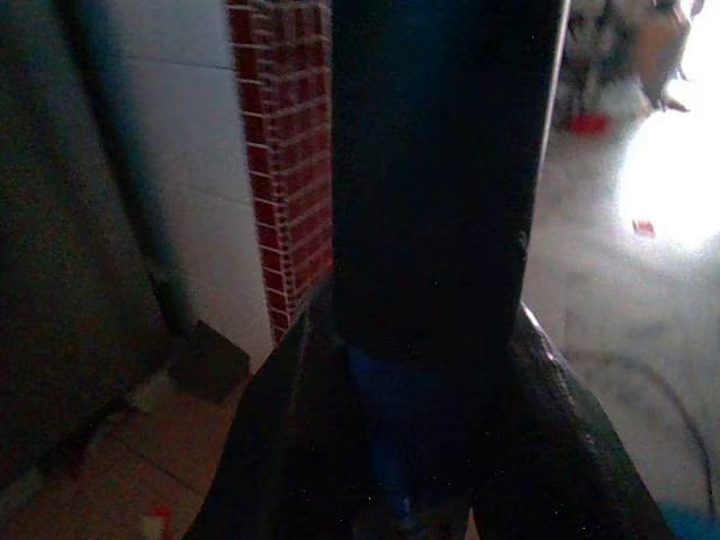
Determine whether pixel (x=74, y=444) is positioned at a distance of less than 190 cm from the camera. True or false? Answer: True.
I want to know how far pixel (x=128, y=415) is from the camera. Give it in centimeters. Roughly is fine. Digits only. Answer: 102
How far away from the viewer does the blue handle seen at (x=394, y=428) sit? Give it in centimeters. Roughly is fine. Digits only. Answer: 6
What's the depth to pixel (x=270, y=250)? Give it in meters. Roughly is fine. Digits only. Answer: 0.86
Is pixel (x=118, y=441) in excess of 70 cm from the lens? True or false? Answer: True.
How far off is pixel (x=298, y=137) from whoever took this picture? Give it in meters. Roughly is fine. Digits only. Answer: 0.79
